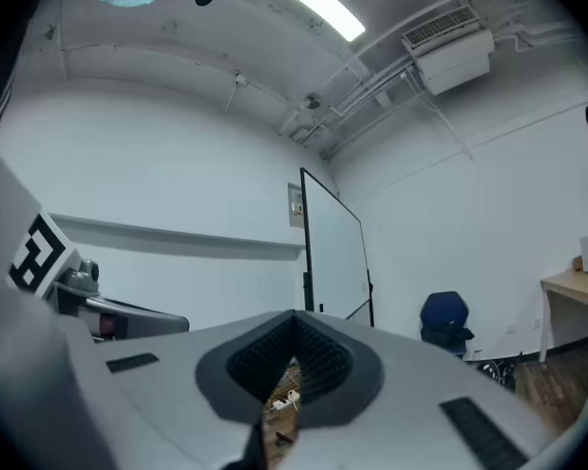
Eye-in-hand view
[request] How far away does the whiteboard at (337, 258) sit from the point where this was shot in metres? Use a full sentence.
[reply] The estimated depth of the whiteboard at (337, 258) from the camera is 0.98 meters.
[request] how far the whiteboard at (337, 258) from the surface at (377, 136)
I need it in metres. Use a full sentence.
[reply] Taking depth into account, the whiteboard at (337, 258) and the surface at (377, 136) are 2.08 meters apart.
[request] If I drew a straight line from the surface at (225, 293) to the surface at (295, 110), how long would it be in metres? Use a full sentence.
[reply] From the surface at (225, 293) to the surface at (295, 110) it is 2.18 meters.
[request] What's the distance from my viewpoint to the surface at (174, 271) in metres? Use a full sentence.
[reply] In this image, the depth of the surface at (174, 271) is roughly 0.98 meters.
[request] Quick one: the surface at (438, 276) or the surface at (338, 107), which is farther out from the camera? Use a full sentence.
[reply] Comparing the surface at (438, 276) and the surface at (338, 107), the more distant object is the surface at (338, 107).
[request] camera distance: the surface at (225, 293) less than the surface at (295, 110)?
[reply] Yes
